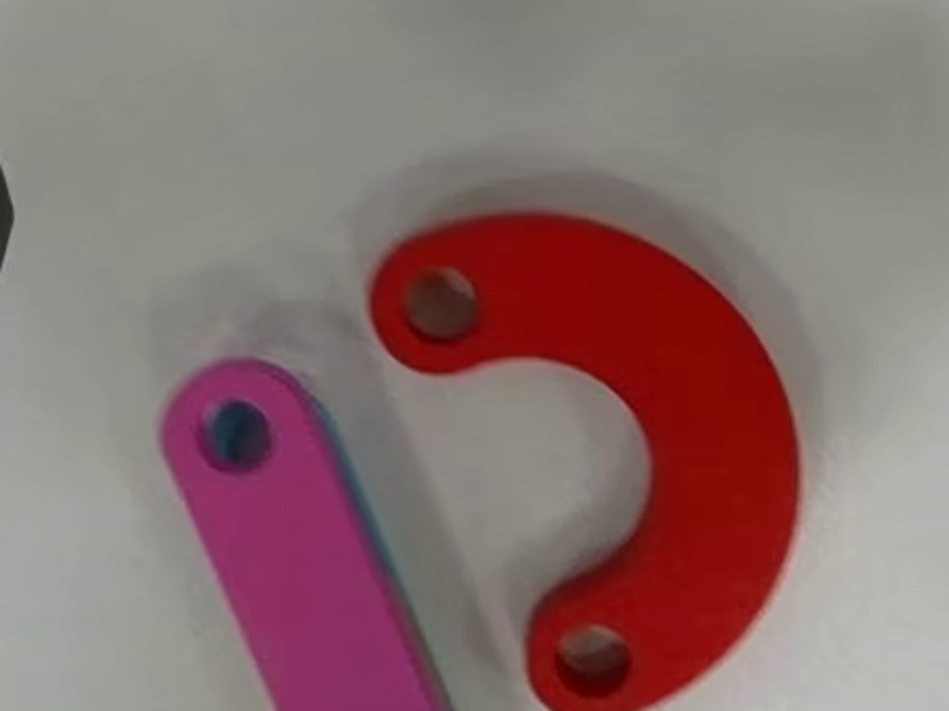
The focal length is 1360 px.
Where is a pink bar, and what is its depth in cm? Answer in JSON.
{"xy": [299, 567], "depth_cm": 17.3}
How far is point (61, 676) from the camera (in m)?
0.189
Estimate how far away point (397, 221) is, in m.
0.175
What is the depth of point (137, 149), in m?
0.177
